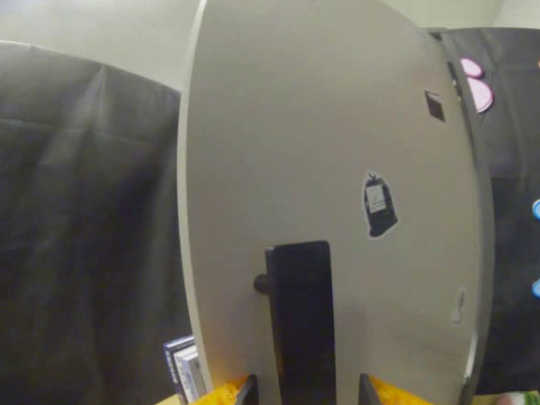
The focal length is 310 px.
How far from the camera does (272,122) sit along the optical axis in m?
0.17

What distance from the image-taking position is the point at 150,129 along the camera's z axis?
988 mm

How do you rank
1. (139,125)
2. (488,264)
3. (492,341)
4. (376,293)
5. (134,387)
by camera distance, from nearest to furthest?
(376,293) < (488,264) < (492,341) < (134,387) < (139,125)

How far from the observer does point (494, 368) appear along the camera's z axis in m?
0.57

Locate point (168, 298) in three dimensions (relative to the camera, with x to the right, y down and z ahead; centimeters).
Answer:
(-34.6, 34.8, 93.4)

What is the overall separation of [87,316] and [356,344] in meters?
0.82

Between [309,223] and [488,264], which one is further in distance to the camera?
[488,264]

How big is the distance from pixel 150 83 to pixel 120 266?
731mm

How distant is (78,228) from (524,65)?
4.351 ft

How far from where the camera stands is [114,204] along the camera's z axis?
85.1 cm

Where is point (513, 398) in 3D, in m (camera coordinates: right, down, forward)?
(0.461, 0.411, 0.324)

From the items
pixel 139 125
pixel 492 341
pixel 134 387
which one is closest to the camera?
pixel 492 341

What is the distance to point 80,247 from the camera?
2.411 feet

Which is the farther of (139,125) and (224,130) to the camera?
(139,125)

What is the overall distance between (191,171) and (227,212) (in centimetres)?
2.8

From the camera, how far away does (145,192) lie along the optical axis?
946 millimetres

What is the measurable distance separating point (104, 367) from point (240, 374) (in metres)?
0.85

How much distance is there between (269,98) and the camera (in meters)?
0.17

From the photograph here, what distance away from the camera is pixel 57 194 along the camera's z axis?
699 millimetres

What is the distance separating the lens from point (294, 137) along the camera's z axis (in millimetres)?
171

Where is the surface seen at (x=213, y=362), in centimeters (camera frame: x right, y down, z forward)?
(-2.9, 8.3, 12.3)

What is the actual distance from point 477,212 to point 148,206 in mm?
908

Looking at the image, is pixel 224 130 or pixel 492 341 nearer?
pixel 224 130
